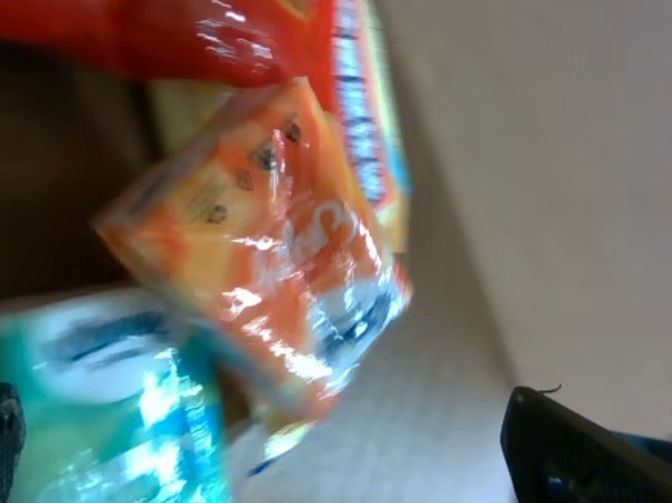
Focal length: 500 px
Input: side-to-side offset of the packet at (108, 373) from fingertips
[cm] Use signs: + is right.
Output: -3.2
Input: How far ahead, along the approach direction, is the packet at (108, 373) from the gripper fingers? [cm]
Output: 1.0
